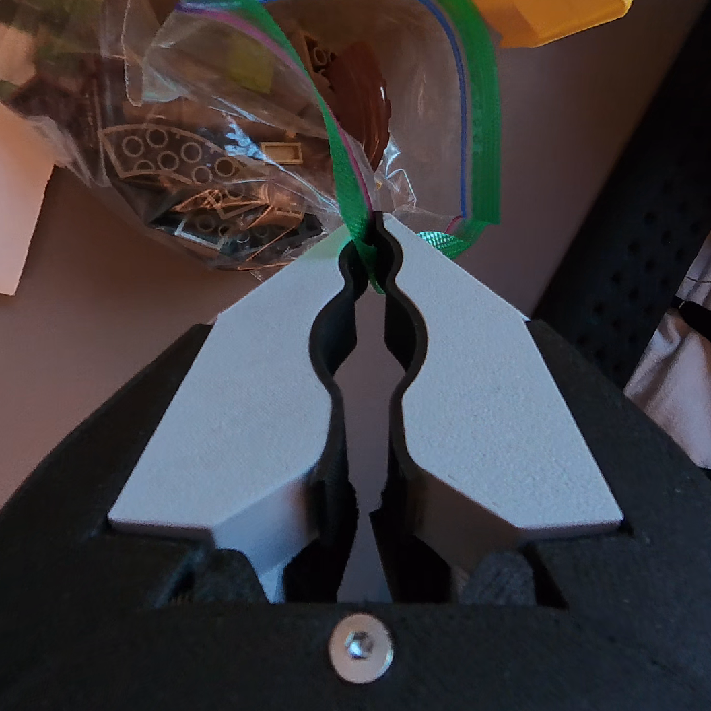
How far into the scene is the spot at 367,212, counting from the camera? Roughly 124 mm.
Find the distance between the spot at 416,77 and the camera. Roughly 159 mm.
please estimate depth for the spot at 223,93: Roughly 138 mm.
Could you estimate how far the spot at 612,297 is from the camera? Roughly 320 mm.
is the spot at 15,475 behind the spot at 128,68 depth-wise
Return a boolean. True
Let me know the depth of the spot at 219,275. Roughly 223 mm.
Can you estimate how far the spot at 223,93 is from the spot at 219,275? Roughly 95 mm.
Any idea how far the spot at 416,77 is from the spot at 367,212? Roughly 67 mm.
